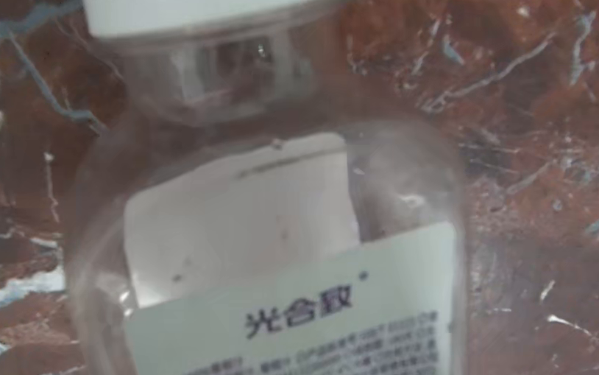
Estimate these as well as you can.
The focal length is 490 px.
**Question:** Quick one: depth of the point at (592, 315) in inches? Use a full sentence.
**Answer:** The point at (592, 315) sits 5.8 inches from the camera.

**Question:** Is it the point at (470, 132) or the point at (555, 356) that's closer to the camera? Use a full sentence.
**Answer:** Between the point at (470, 132) and the point at (555, 356), the one closer to the camera is the point at (470, 132).

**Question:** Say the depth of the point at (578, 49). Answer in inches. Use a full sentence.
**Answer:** The range from the camera to the point at (578, 49) is 4.6 inches.

